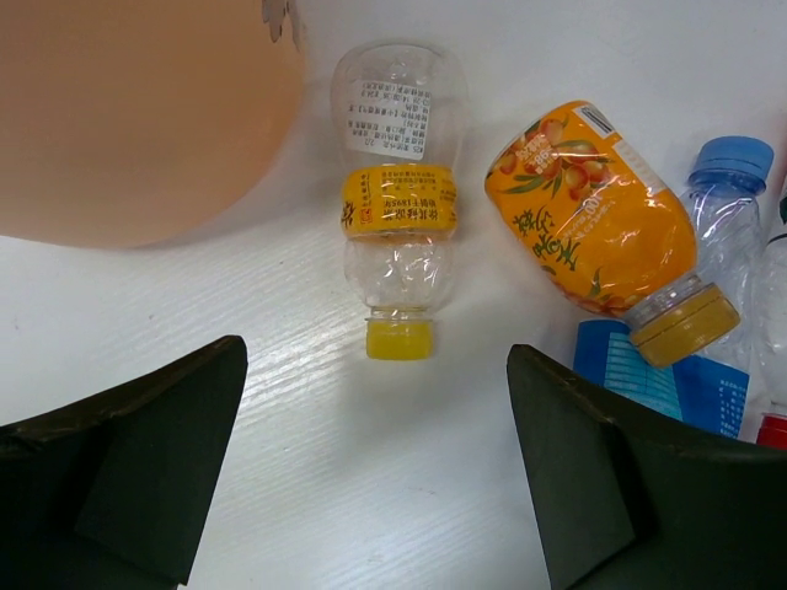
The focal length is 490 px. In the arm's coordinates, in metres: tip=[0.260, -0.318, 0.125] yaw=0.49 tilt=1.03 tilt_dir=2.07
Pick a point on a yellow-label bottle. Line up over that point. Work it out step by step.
Yellow-label bottle: at (397, 92)
Going straight down, the gripper lands at: (382, 360)
Offset right in the image ≈ 0.007 m
Offset up in the image ≈ 0.115 m
Image right, in the arm's axes = (cos(yaw), sin(yaw)) = (cos(0.49), sin(0.49)) = (0.882, 0.471)
Image up, in the arm's axes = (-sin(yaw), cos(yaw)) = (-0.471, 0.882)
Move = offset right × image right + offset up × image up = 0.007 × (0.882, 0.471) + 0.115 × (-0.471, 0.882) = (-0.048, 0.105) m
New position = tip + move = (0.260, -0.318) + (-0.048, 0.105) = (0.212, -0.213) m
Length of the move = √((-0.048)² + 0.105²) = 0.115 m
Lined up before the move (within 0.02 m)? 0.115 ≥ 0.02, so no
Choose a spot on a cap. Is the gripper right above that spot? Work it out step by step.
Cap: at (706, 316)
Going straight down, the gripper lands at: (382, 360)
Offset right in the image ≈ 0.130 m
Offset up in the image ≈ 0.017 m
Image right, in the arm's axes = (cos(yaw), sin(yaw)) = (cos(0.49), sin(0.49)) = (0.882, 0.471)
Image up, in the arm's axes = (-sin(yaw), cos(yaw)) = (-0.471, 0.882)
Move = offset right × image right + offset up × image up = 0.130 × (0.882, 0.471) + 0.017 × (-0.471, 0.882) = (0.107, 0.076) m
New position = tip + move = (0.260, -0.318) + (0.107, 0.076) = (0.367, -0.242) m
Length of the move = √(0.107² + 0.076²) = 0.131 m
Lined up (within 0.02 m)? 0.131 ≥ 0.02, so no
